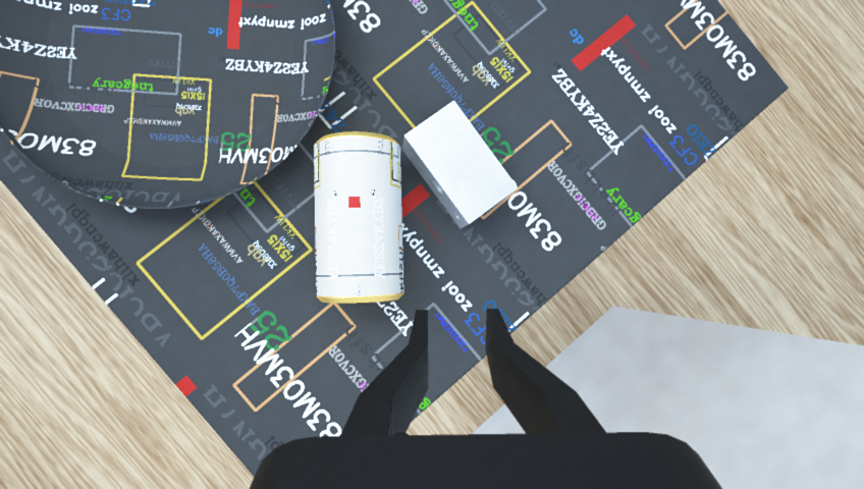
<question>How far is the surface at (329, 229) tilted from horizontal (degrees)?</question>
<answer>around 37 degrees</answer>
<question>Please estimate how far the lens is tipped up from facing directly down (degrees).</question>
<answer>around 6 degrees</answer>
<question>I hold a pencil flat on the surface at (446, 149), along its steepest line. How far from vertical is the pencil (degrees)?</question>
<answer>around 90 degrees</answer>
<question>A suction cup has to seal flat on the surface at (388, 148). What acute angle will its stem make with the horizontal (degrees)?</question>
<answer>around 42 degrees</answer>
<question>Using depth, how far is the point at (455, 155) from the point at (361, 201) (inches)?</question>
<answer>around 3.3 in</answer>
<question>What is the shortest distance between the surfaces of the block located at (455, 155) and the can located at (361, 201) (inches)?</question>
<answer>around 0.2 in</answer>
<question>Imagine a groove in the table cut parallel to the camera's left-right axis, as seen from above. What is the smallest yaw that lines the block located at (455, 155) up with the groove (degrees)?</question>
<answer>around 54 degrees</answer>
